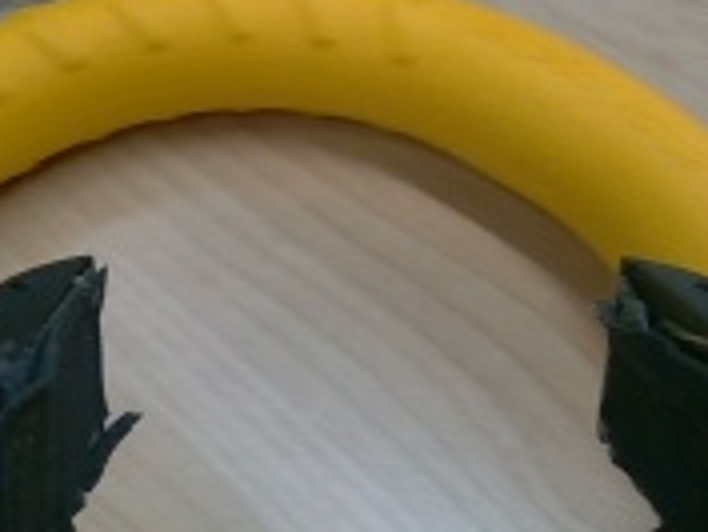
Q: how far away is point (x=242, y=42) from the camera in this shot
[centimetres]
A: roughly 24.3 centimeters
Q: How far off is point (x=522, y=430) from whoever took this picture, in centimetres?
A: roughly 21.0 centimeters
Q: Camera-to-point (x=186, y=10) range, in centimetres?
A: roughly 24.1 centimeters
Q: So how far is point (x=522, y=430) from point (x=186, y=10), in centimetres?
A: roughly 14.4 centimeters
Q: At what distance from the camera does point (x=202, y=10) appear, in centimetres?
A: roughly 24.1 centimeters
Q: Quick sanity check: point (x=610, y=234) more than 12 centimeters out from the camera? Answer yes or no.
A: yes
